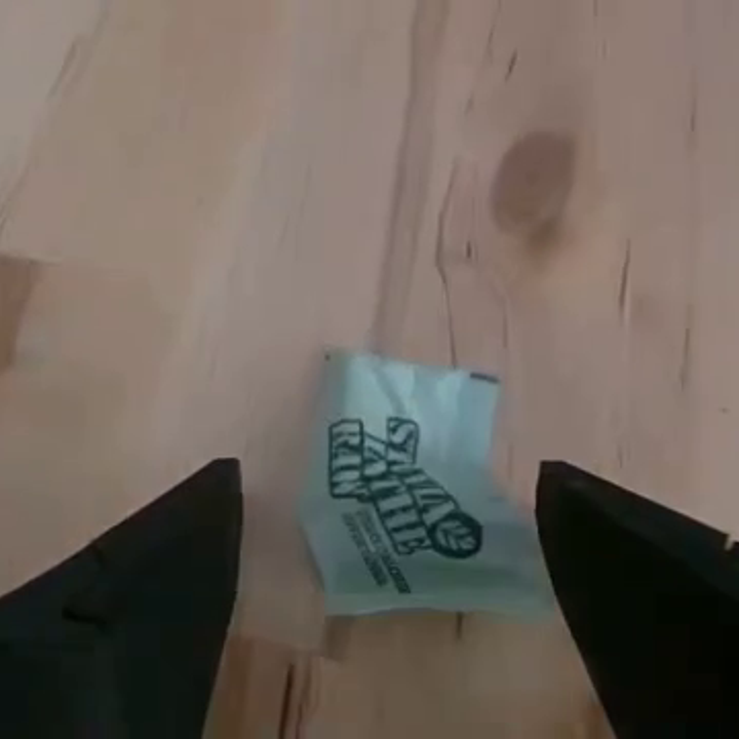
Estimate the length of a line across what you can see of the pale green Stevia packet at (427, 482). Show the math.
Physical size ~ 4.5 cm
Edges: (426, 607), (429, 367)
Apparent size = sqrt((429 - 426)**2 + (607 - 367)**2) = 240 px
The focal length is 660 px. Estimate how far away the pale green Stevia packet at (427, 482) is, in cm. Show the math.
Depth = focal length * physical size / apparent size = 660 * 4.5 / 240 = 12.4 cm
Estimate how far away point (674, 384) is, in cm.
13.0
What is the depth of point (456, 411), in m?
0.128
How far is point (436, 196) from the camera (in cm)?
15.1
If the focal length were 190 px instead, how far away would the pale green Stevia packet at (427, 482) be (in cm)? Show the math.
Depth = focal length * physical size / apparent size = 190 * 4.5 / 240 = 3.6 cm
